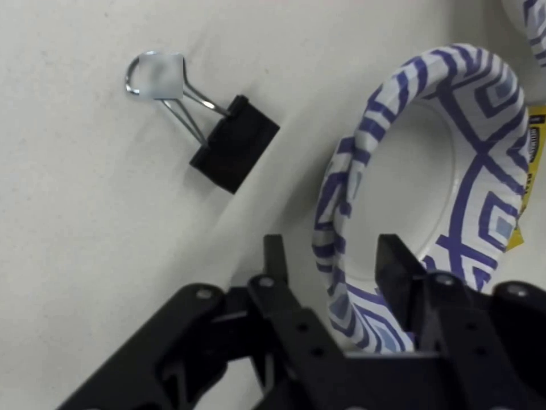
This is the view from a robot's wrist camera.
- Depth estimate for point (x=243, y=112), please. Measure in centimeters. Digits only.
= 15.9
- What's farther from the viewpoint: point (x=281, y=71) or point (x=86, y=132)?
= point (x=281, y=71)
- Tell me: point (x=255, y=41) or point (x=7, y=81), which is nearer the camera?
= point (x=7, y=81)
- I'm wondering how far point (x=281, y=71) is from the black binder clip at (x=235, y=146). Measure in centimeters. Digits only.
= 4.0
